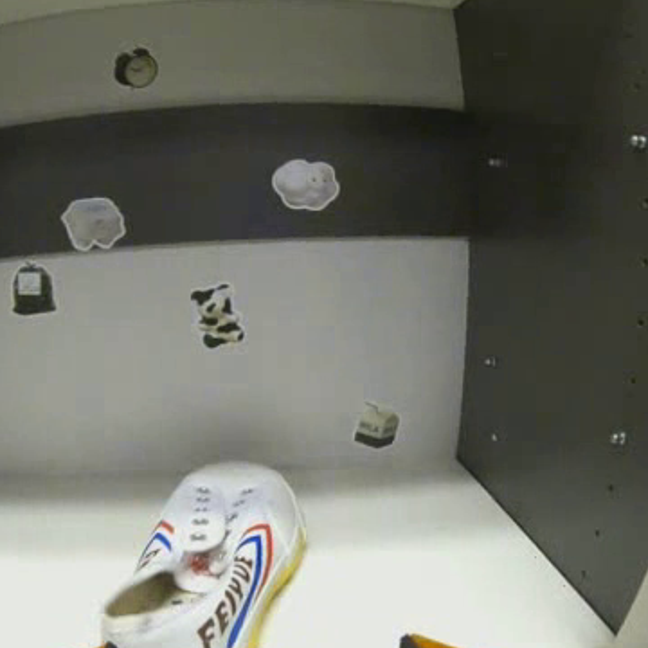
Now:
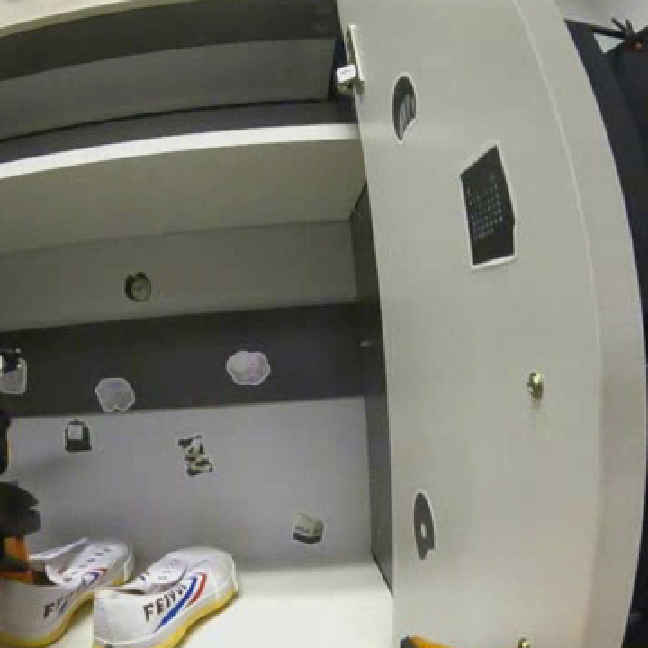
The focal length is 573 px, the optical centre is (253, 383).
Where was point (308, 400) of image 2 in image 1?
[390, 238]
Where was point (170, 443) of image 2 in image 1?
[178, 298]
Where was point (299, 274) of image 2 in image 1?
[387, 61]
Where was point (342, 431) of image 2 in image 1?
[437, 283]
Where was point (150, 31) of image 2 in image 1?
out of view
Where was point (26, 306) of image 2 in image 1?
out of view
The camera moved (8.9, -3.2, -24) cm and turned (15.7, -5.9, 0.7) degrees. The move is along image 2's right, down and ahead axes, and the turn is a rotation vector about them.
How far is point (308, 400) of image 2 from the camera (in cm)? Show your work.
Match in image 1: (390, 238)
Lens distortion: too large to triangulate
Depth by eye ≈ 67.6 cm
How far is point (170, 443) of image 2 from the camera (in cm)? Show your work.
Match in image 1: (178, 298)
Lens distortion: too large to triangulate
Depth by eye ≈ 68.5 cm
